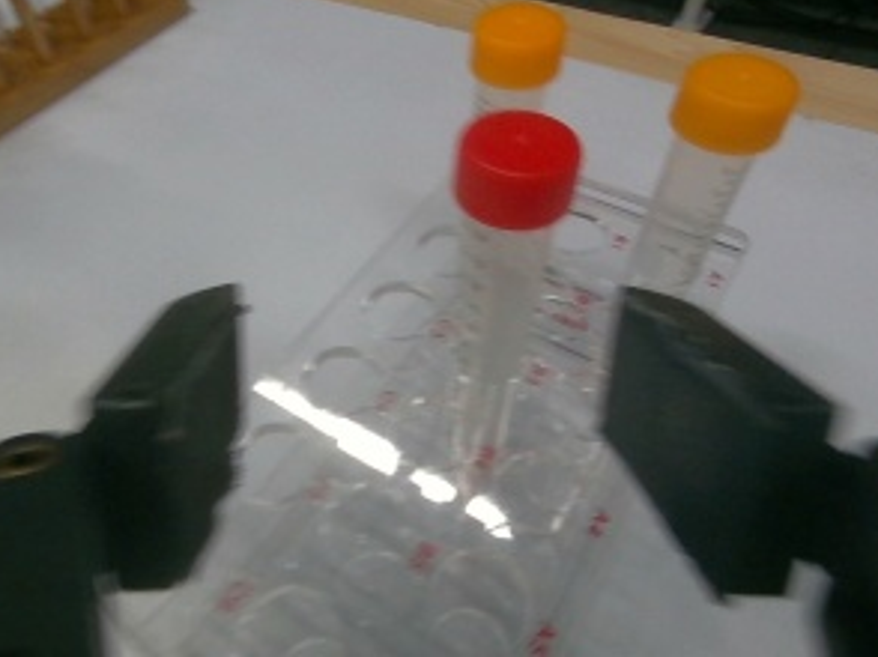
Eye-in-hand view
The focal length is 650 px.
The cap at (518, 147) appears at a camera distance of 0.105 meters.
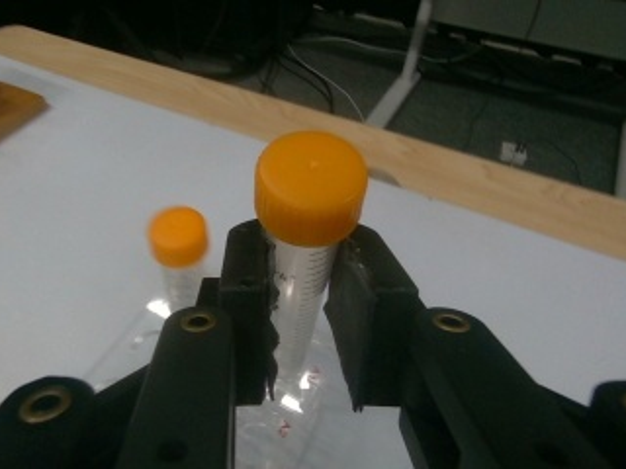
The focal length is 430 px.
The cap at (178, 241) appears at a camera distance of 0.144 meters.
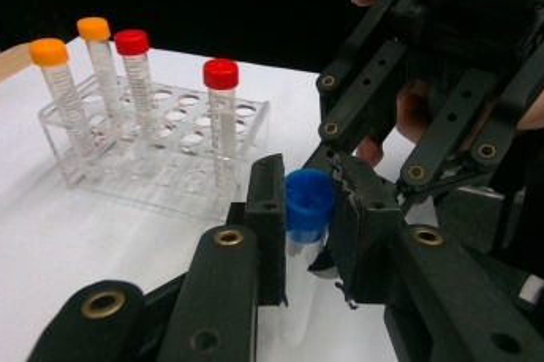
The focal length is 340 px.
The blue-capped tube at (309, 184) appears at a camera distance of 0.100 meters.
